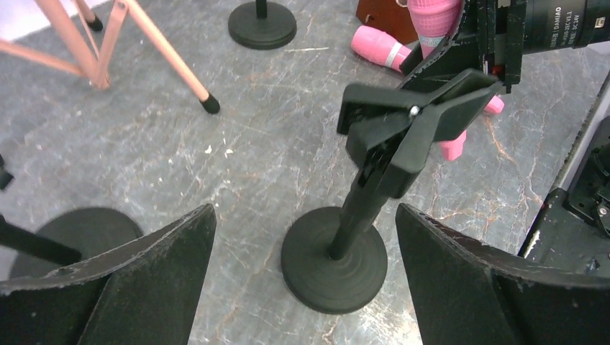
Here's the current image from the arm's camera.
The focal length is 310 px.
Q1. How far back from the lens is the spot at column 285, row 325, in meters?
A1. About 0.290 m.

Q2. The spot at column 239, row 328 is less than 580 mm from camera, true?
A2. yes

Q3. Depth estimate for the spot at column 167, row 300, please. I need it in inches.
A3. 3.9 in from the camera.

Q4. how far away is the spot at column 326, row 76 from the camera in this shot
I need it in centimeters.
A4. It's roughly 46.0 cm from the lens.

